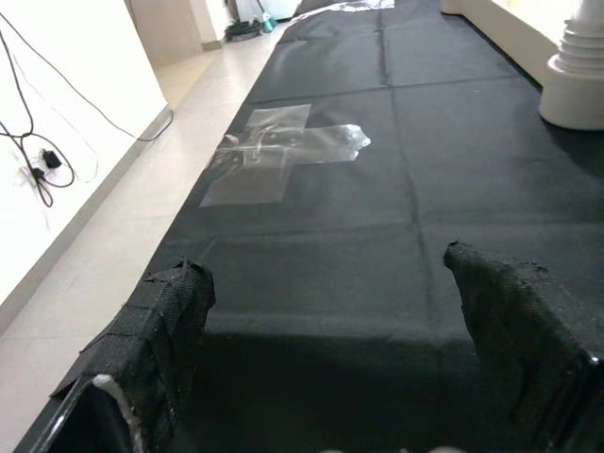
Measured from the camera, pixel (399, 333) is 17 centimeters away.
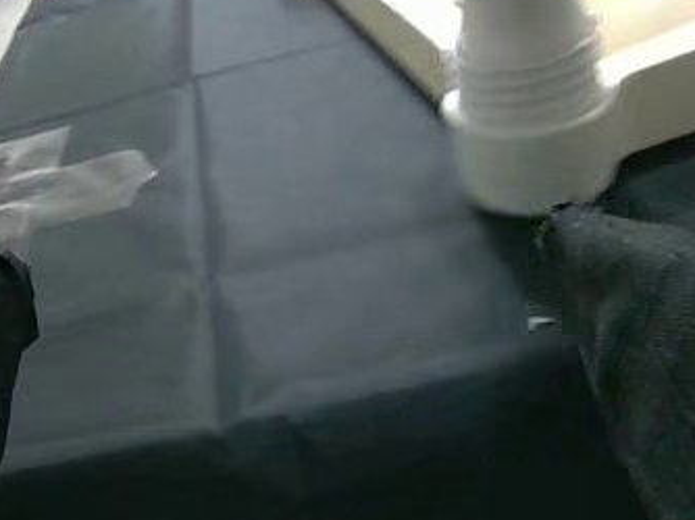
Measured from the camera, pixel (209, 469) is 25 centimeters away.
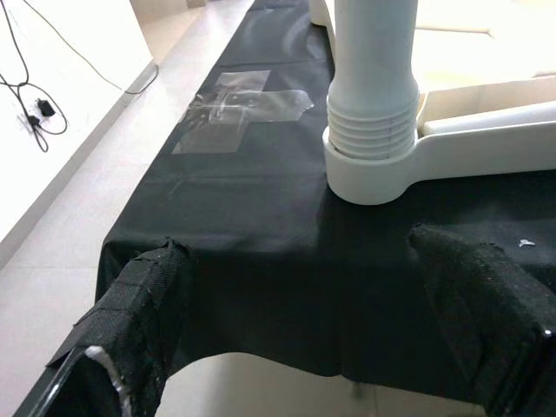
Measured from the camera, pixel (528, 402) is 6 centimeters away.
